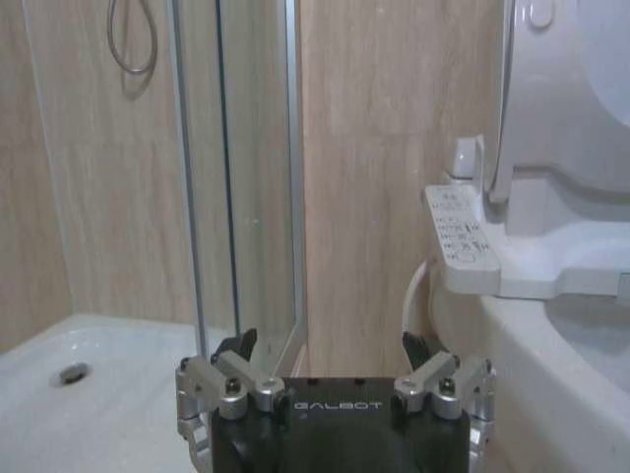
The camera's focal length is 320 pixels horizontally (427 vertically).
Taking depth into account, point [194, 81] and point [496, 131] are 42.6 cm apart.
The range from the camera to point [11, 365] is 80.9 cm.
Measured from the camera, point [554, 101] is 41.9 cm away.
Of point [560, 453] and point [496, 131], the more distant from the viewpoint is point [496, 131].
Looking through the camera, point [543, 260] is about 47.0 cm away.
In the real scene, point [554, 101] and point [543, 260] are separated by 17.0 cm, point to point.
The estimated distance from point [535, 138] to point [560, 453] is 29.8 cm.
The camera is separated from point [194, 81] by 42.9 cm.
